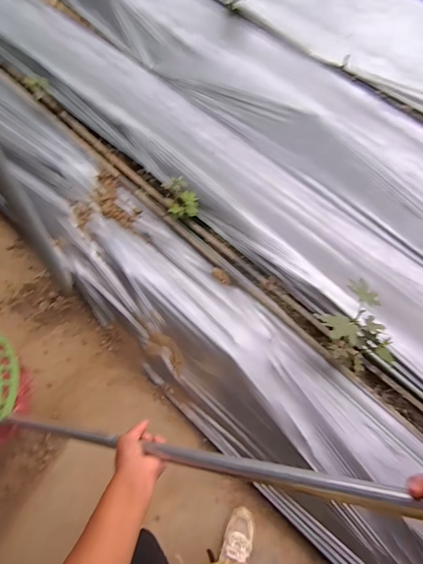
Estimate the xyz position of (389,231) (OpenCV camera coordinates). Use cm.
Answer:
(101.4, -28.5, 191.7)

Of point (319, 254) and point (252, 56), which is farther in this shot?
point (252, 56)

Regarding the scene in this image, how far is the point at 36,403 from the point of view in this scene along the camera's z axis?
1382 mm

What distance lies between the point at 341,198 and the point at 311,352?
108.4cm

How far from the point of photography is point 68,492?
1.240 meters

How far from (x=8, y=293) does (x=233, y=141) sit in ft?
5.017

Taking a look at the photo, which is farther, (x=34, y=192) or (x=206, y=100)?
(x=206, y=100)

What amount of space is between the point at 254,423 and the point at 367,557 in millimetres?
555

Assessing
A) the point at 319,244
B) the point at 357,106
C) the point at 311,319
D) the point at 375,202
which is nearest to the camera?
the point at 311,319

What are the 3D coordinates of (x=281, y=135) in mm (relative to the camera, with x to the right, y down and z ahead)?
(438, -911, 2096)

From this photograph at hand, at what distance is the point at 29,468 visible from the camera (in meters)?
1.251

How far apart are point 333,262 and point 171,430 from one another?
105.8 cm

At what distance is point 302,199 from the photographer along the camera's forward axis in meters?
1.960

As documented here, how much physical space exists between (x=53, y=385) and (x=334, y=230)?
62.76 inches

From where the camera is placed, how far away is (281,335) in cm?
133.0

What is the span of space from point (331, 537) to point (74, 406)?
1071 millimetres

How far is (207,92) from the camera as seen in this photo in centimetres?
228.3

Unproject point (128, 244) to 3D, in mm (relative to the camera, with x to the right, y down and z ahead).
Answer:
(-374, -169, 1519)

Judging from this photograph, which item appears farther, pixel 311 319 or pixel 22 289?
pixel 22 289

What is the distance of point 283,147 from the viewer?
2084mm

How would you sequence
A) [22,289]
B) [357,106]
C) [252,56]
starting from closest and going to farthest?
[22,289] < [357,106] < [252,56]

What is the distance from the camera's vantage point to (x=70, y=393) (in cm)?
140.6

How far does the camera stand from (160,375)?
1.364m
